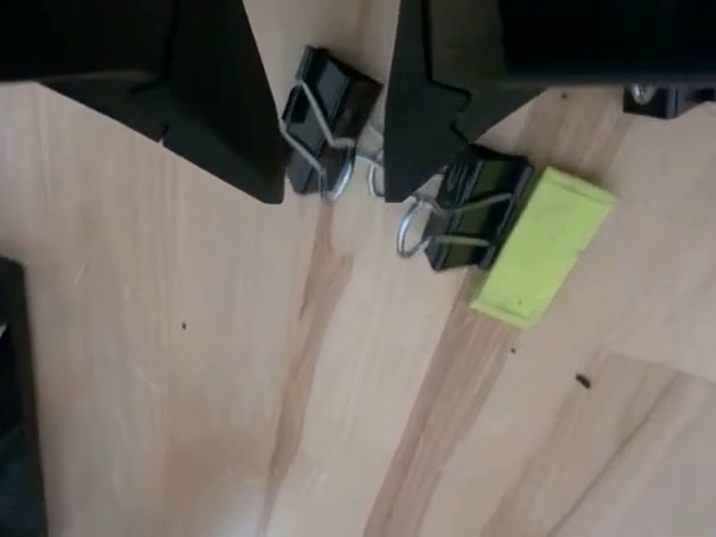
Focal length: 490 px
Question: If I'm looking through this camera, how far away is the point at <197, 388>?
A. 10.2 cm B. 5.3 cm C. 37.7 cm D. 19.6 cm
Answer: D. 19.6 cm

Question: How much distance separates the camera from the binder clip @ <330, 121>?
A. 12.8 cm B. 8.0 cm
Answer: A. 12.8 cm

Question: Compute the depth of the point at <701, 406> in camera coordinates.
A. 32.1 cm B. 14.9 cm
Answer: B. 14.9 cm

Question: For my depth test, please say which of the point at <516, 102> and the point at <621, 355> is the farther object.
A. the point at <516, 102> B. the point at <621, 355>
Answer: B. the point at <621, 355>

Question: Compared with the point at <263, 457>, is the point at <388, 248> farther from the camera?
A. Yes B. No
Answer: B. No

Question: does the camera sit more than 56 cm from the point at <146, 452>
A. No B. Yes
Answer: A. No

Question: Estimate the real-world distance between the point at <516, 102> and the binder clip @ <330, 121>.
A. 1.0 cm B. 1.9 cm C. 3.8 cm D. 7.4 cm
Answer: D. 7.4 cm

